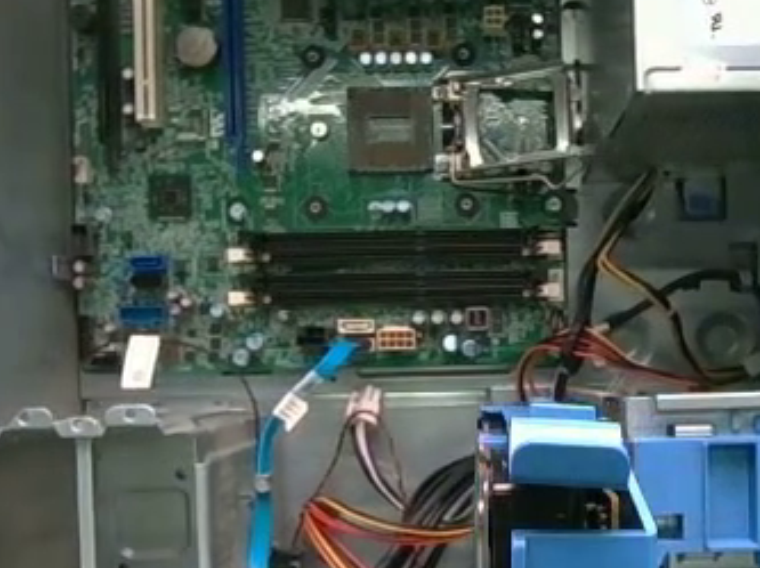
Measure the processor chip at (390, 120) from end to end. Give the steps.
Real size: about 4.2 cm
Edges: (390, 87), (390, 172)
Size in the image = 172 - 87 = 85 px
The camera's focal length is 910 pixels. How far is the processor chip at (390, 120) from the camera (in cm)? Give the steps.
Distance = focal length * real size / size in the image = 910 * 4.2 / 85 = 45.0 cm
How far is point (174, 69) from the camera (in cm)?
44.3
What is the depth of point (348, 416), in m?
0.444
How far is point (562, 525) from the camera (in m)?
0.125
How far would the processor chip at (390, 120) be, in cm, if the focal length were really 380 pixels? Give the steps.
Distance = focal length * real size / size in the image = 380 * 4.2 / 85 = 18.8 cm
